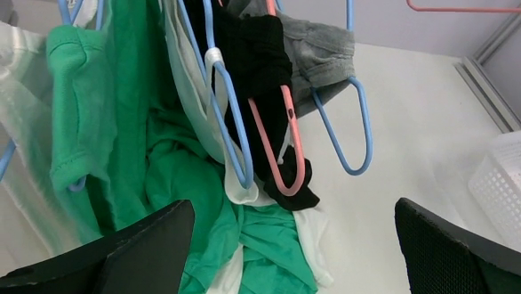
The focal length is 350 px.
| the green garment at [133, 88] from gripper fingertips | 275 millimeters. |
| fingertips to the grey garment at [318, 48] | 123 millimeters. |
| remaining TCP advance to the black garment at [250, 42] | 111 millimeters. |
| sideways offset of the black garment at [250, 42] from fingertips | 26 millimeters left. |
